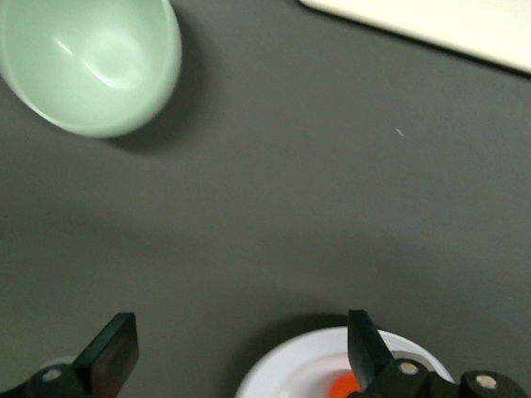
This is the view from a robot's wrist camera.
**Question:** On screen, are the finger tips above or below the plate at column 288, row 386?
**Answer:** above

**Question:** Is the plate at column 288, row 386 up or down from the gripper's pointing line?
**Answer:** down

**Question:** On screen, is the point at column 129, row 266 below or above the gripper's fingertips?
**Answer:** above

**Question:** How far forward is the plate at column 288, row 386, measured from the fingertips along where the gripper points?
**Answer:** 7.2 in

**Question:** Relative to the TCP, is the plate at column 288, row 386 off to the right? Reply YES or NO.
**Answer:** YES

